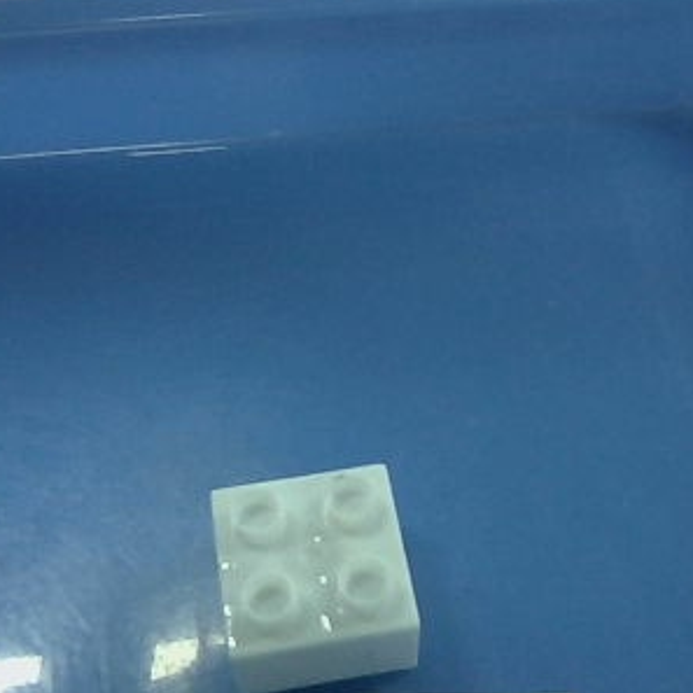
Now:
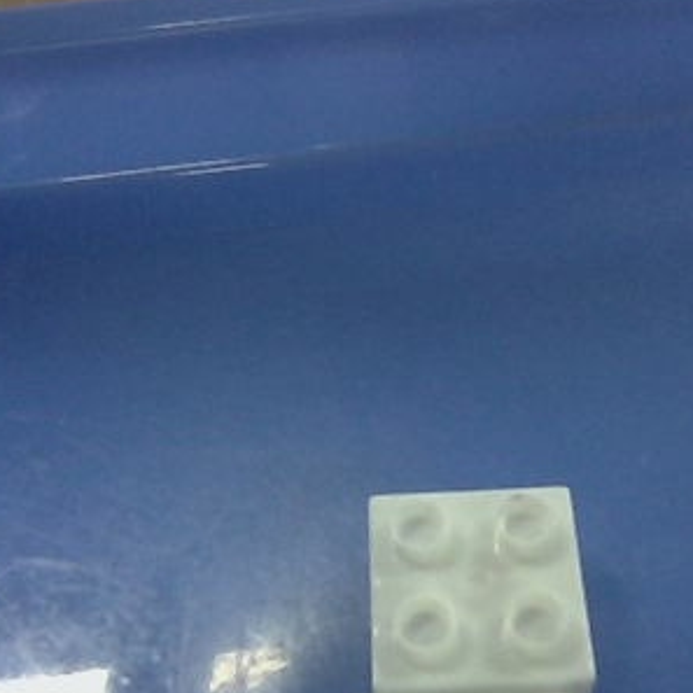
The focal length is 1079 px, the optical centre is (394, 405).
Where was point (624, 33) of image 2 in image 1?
[484, 47]
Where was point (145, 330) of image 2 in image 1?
[41, 299]
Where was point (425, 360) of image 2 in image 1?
[292, 332]
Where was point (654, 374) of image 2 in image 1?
[492, 350]
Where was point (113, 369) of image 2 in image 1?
[9, 333]
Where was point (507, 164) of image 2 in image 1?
[379, 161]
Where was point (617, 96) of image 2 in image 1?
[480, 103]
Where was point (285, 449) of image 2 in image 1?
[161, 407]
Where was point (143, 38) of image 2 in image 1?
[46, 35]
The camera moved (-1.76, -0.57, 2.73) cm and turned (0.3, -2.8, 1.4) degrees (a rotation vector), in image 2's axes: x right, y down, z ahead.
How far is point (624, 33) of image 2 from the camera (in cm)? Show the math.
Match in image 1: (484, 47)
Lens distortion: small
Corrected for the turn = (484, 47) rotated by (-0.3, 2.8, -1.4) degrees = (528, 49)
Parallax in x = 528 - 624 = -96 px
Pixels from centre = 528 - 394 = 134 px
Depth = (focal length * move right - pixels from centre * move ahead) / parallax = (1079 * (-1.76) - 134 * 2.73) / (-96) = (-1899.04 - 365.82) / (-96) = -2264.86 / (-96) = 23.6 cm
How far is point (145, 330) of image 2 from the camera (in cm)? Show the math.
Match in image 1: (41, 299)
Lens distortion: small
Corrected for the turn = (41, 299) rotated by (-0.3, 2.8, -1.4) degrees = (96, 314)
Parallax in x = 96 - 145 = -49 px
Pixels from centre = 96 - 394 = -298 px
Depth = (focal length * move right - pixels from centre * move ahead) / parallax = (1079 * (-1.76) - (-298) * 2.73) / (-49) = (-1899.04 - (-813.54)) / (-49) = -1085.5 / (-49) = 22.2 cm
